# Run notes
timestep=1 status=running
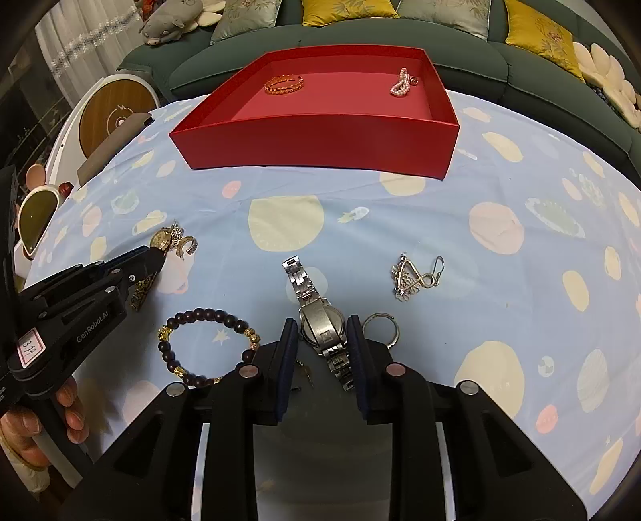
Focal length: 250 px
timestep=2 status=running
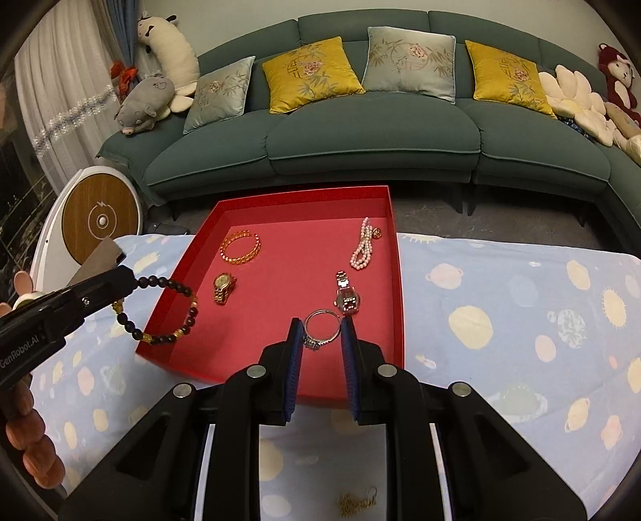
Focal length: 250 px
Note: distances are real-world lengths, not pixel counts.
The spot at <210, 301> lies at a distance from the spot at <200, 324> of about 1.3 inches.
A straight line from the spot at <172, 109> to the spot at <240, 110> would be 18.8 inches long.
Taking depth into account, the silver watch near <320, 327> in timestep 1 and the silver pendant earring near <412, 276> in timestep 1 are 2.4 inches apart.
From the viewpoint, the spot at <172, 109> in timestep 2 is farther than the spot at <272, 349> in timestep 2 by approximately 36.6 inches.
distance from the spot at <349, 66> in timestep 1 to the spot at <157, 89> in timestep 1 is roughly 46.3 inches
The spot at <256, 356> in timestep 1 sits 3.6 inches from the camera.
